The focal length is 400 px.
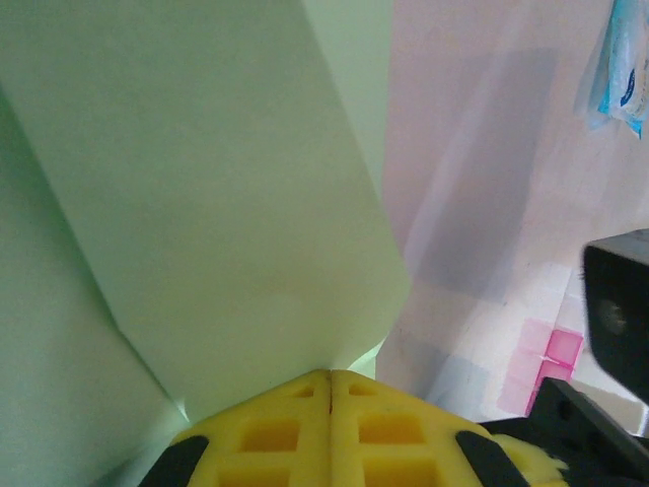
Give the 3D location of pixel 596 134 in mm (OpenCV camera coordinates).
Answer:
(204, -82, 297)

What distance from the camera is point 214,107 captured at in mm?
57

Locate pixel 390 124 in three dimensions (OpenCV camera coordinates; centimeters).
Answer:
(1.5, -2.8, 9.3)

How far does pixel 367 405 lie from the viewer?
2.89 inches

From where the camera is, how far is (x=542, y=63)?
165 mm

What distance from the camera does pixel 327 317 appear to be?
89 millimetres

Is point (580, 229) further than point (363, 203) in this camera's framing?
Yes

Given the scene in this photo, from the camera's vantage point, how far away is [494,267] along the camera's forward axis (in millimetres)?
178

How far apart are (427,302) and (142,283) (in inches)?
3.86

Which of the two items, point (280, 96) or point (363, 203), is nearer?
point (280, 96)

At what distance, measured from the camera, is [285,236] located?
7.4cm

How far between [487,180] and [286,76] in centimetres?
10.6

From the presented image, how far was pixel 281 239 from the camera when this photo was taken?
7.3 cm

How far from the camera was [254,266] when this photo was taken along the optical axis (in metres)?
0.070

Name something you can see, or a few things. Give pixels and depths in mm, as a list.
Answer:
- green paper (234, 203): 64 mm

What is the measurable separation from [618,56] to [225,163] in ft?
0.965

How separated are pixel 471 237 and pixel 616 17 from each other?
206 millimetres

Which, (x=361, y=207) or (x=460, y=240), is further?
(x=460, y=240)
